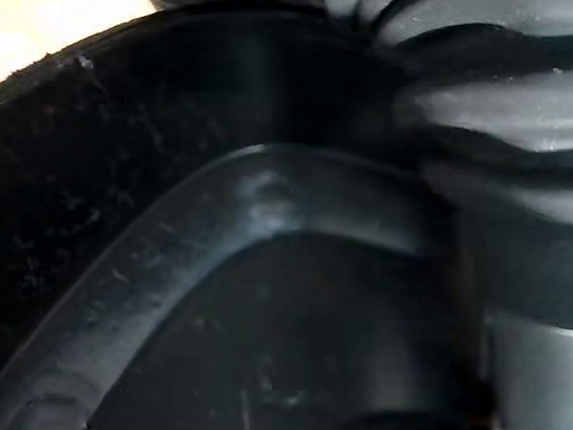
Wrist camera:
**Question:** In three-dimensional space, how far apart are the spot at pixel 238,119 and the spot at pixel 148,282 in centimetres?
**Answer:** 5 cm.

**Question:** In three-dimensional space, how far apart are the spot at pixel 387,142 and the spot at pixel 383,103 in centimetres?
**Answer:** 1 cm.

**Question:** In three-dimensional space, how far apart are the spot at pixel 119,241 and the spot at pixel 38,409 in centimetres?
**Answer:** 4 cm.

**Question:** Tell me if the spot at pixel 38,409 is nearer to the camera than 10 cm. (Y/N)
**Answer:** Y.

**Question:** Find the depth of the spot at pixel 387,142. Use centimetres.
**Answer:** 8 cm.

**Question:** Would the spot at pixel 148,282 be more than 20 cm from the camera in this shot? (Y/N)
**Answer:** N.

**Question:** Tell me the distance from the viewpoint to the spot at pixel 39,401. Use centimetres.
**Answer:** 7 cm.

